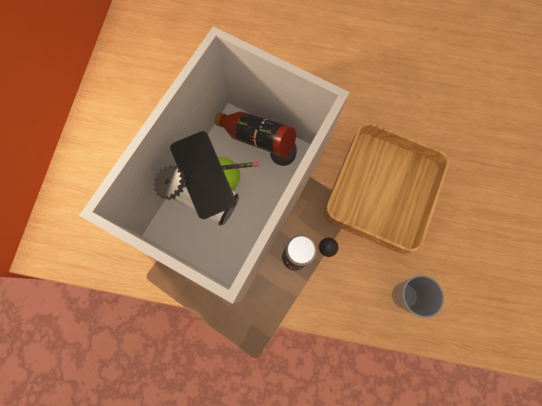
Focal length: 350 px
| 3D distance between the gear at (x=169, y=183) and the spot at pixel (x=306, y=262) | 26 centimeters. |
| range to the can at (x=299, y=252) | 59 centimeters. |
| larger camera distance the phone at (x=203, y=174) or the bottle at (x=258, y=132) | The bottle. |
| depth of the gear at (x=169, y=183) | 58 centimeters. |
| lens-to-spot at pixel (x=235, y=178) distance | 70 centimeters. |
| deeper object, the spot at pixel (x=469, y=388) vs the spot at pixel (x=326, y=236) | The spot at pixel (x=469, y=388). |
